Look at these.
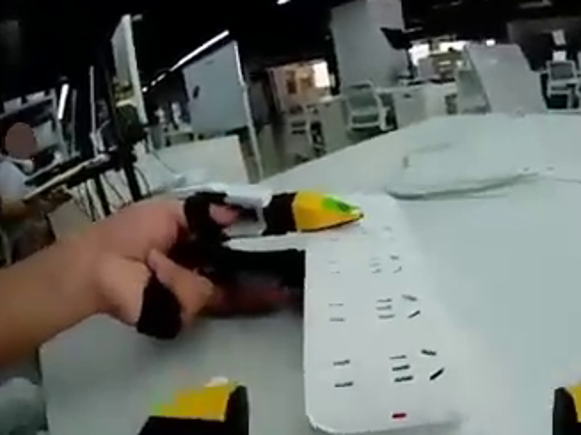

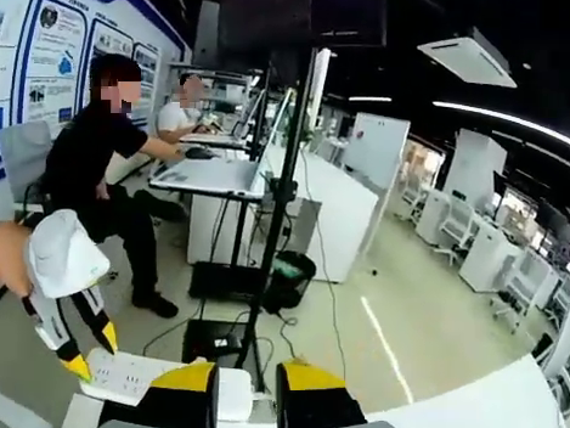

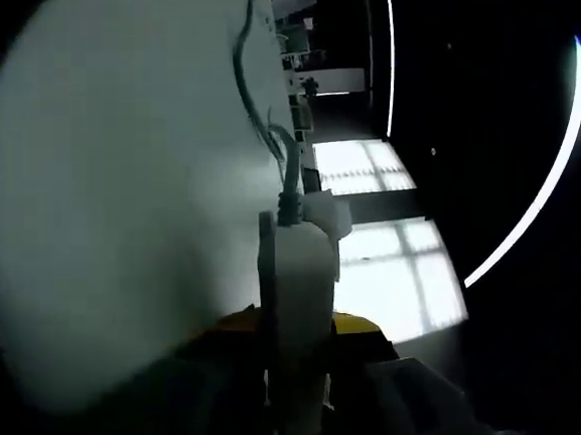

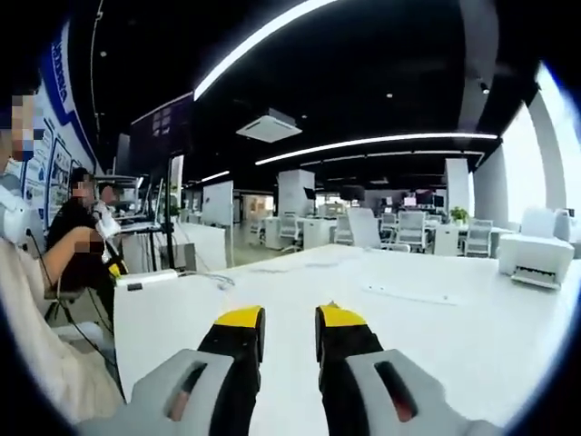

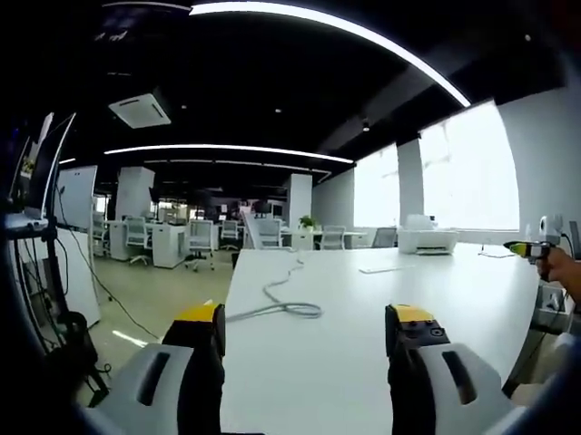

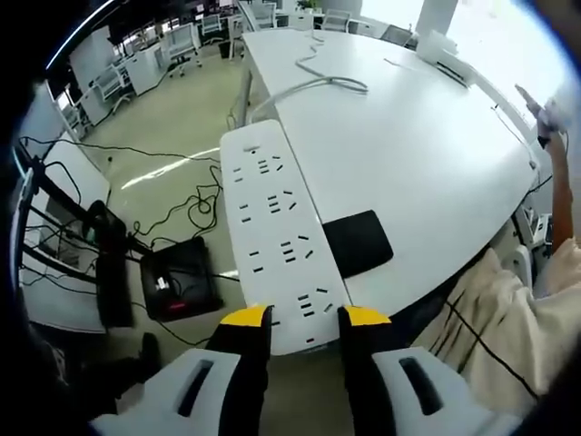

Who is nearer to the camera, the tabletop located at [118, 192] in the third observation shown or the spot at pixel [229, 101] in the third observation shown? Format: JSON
{"result": "tabletop located at [118, 192] in the third observation shown"}
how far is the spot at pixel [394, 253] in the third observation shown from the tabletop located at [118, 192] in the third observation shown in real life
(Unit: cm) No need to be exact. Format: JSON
{"result_cm": 306}
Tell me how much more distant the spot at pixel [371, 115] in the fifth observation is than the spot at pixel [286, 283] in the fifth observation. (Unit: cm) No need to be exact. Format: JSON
{"result_cm": 222}
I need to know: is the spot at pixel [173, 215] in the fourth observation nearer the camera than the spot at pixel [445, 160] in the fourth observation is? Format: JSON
{"result": true}
